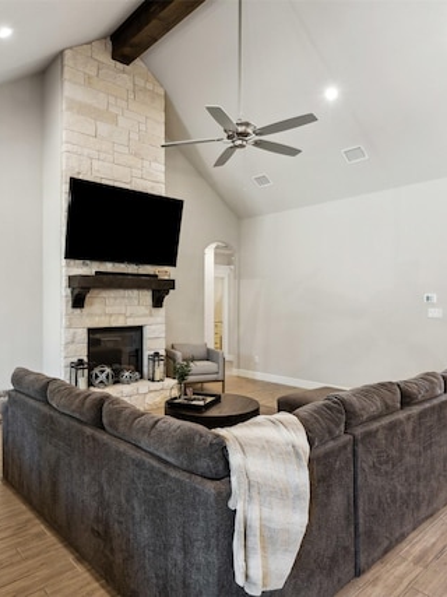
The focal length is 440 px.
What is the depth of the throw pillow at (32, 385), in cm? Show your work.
Edge pixels: (10, 377), (47, 389)
Actual size ≈ 26.1 cm
Apparent size = √((47 − 10)² + (389 − 377)²) = 39 px
Depth = focal length × actual size / apparent size = 440 × 26.1 / 39 = 294.5 cm
